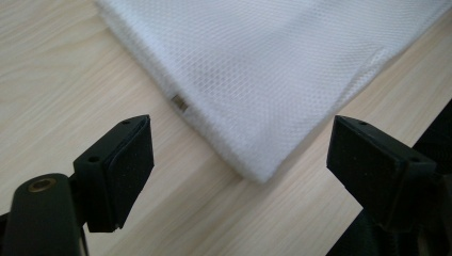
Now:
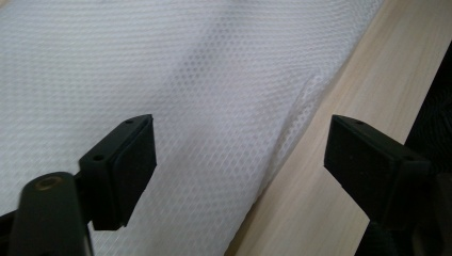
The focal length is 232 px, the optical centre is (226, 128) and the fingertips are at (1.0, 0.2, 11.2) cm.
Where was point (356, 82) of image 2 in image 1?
[410, 64]
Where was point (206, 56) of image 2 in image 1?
[304, 20]
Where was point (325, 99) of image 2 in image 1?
[384, 70]
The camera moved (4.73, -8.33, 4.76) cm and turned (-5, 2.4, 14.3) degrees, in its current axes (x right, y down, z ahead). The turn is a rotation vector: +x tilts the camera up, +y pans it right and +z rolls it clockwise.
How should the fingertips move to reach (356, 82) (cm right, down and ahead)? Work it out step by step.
Match in image 1: (410, 64)
Lens distortion: small
Corrected for the turn = (410, 64) rotated by (5, -2.4, -14.3) degrees = (377, 1)
Parallax in y = 1 - 82 = -81 px
Pixels from centre = 1 - 128 = -127 px
Depth = (focal length × move down - pixels from centre × move ahead) / parallax = (232 × (-8.33) - (-127) × 4.76) / (-81) = (-1932.56 - (-604.52)) / (-81) = -1328.04 / (-81) = 16.4 cm
Right of the camera = (x - centre x) × depth / focal length = (356 - 226) × 16.4 / 232 = 9.2 cm
Down from the camera = (y - centre y) × depth / focal length = (82 - 128) × 16.4 / 232 = -3.3 cm
From the fingertips = (right, down, depth) - fingertips = (9.2, -3.3, 16.4) - (1.0, 0.2, 11.2) = (8.2, -3.5, 5.2) cm
Would closing now pinch that exact spot? no
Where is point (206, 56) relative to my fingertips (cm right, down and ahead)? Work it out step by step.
Match in image 1: (304, 20)
Lens distortion: small
Corrected for the turn = (304, 20) rotated by (5, -2.4, -14.3) degrees = (264, -20)
Parallax in y = -20 - 56 = -76 px
Pixels from centre = -20 - 128 = -148 px
Depth = (focal length × move down - pixels from centre × move ahead) / parallax = (232 × (-8.33) - (-148) × 4.76) / (-76) = (-1932.56 - (-704.48)) / (-76) = -1228.08 / (-76) = 16.2 cm
Right of the camera = (x - centre x) × depth / focal length = (206 - 226) × 16.2 / 232 = -1.4 cm
Down from the camera = (y - centre y) × depth / focal length = (56 - 128) × 16.2 / 232 = -5.0 cm
From the fingertips = (right, down, depth) - fingertips = (-1.4, -5.0, 16.2) - (1.0, 0.2, 11.2) = (-2.4, -5.2, 5.0) cm
Would closing now pinch that exact spot? no
